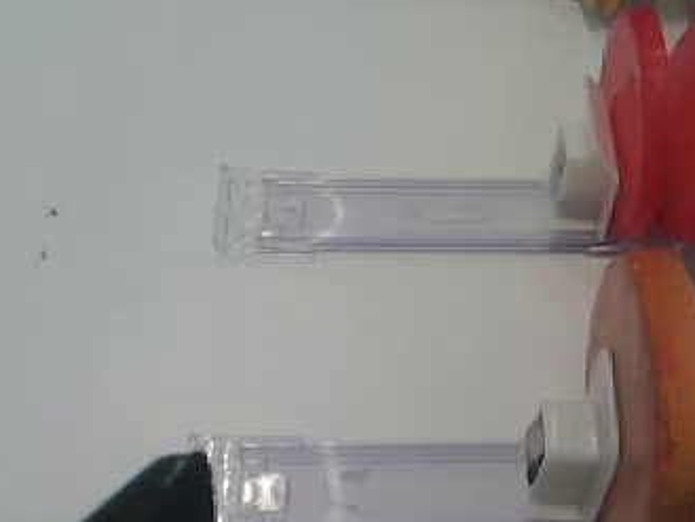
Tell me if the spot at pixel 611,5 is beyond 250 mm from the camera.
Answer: Yes.
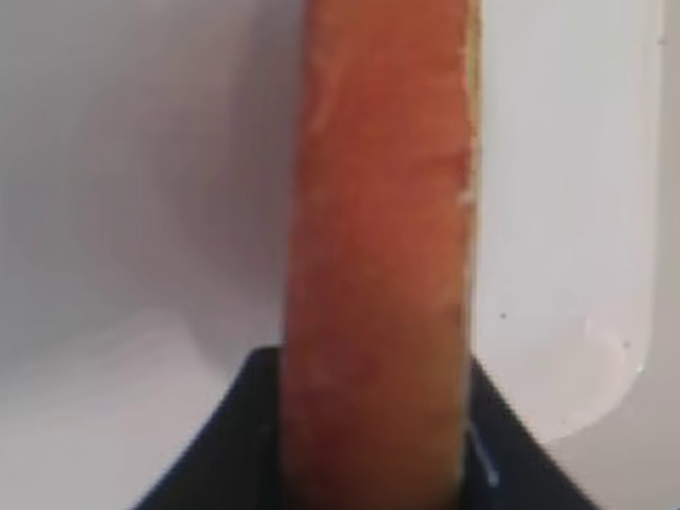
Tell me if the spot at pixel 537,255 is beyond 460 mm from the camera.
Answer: No.
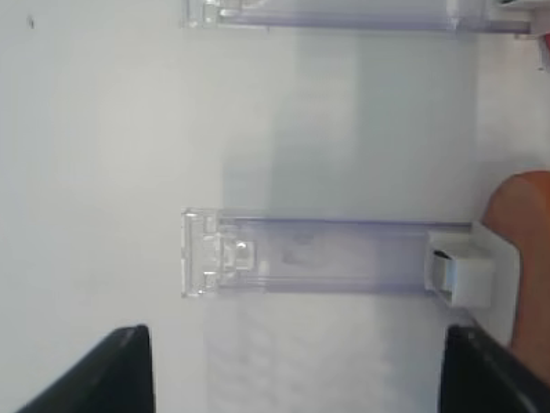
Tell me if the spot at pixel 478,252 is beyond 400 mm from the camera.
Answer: No.
